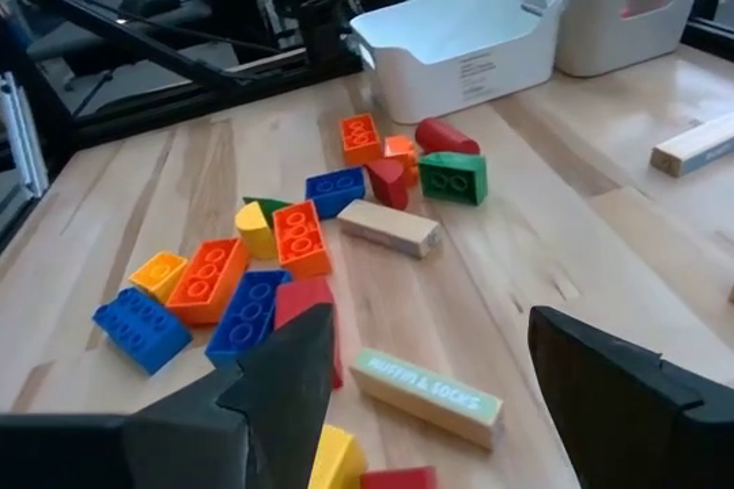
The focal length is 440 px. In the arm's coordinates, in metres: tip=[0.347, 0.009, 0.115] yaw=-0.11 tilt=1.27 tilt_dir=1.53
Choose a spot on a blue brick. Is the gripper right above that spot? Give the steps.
Blue brick: at (147, 332)
Spot straight below the gripper: below the picture
Gap right in the picture ≈ -0.185 m
Gap up in the picture ≈ 0.104 m
Picture right, in the arm's axes = (cos(yaw), sin(yaw)) = (cos(-0.11), sin(-0.11)) = (0.994, -0.110)
Picture up, in the arm's axes = (-sin(yaw), cos(yaw)) = (0.110, 0.994)
Move = gap right · picture right + gap up · picture up = -0.185 · (0.994, -0.110) + 0.104 · (0.110, 0.994) = (-0.172, 0.124) m
New position = tip + move = (0.347, 0.009) + (-0.172, 0.124) = (0.175, 0.133) m
Length of the move = √((-0.172)² + 0.124²) = 0.212 m
Lined up (within 0.02 m)? 0.212 ≥ 0.02, so no
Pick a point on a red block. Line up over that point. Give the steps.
Red block: at (303, 292)
Spot straight below the gripper: below the picture
Gap right in the picture ≈ -0.082 m
Gap up in the picture ≈ 0.110 m
Picture right, in the arm's axes = (cos(yaw), sin(yaw)) = (cos(-0.11), sin(-0.11)) = (0.994, -0.110)
Picture up, in the arm's axes = (-sin(yaw), cos(yaw)) = (0.110, 0.994)
Move = gap right · picture right + gap up · picture up = -0.082 · (0.994, -0.110) + 0.110 · (0.110, 0.994) = (-0.069, 0.118) m
New position = tip + move = (0.347, 0.009) + (-0.069, 0.118) = (0.278, 0.127) m
Length of the move = √((-0.069)² + 0.118²) = 0.137 m
Lined up before the move (within 0.02 m)? 0.137 ≥ 0.02, so no
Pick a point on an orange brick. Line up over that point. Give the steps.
Orange brick: at (199, 300)
Spot straight below the gripper: below the picture
Gap right in the picture ≈ -0.157 m
Gap up in the picture ≈ 0.126 m
Picture right, in the arm's axes = (cos(yaw), sin(yaw)) = (cos(-0.11), sin(-0.11)) = (0.994, -0.110)
Picture up, in the arm's axes = (-sin(yaw), cos(yaw)) = (0.110, 0.994)
Move = gap right · picture right + gap up · picture up = -0.157 · (0.994, -0.110) + 0.126 · (0.110, 0.994) = (-0.142, 0.143) m
New position = tip + move = (0.347, 0.009) + (-0.142, 0.143) = (0.205, 0.152) m
Length of the move = √((-0.142)² + 0.143²) = 0.202 m
Lined up before the move (within 0.02 m)? 0.202 ≥ 0.02, so no
